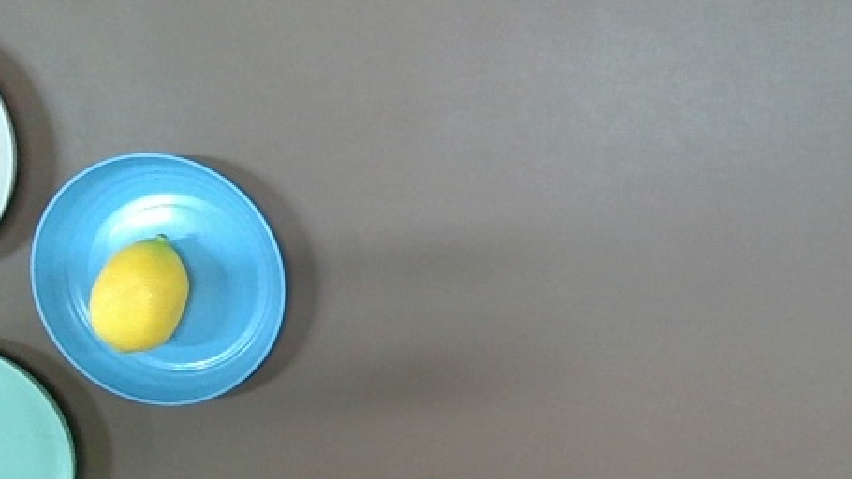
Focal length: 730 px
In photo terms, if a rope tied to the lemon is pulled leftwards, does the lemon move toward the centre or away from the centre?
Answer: Away from the centre.
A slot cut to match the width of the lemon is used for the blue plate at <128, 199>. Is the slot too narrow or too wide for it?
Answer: Too narrow.
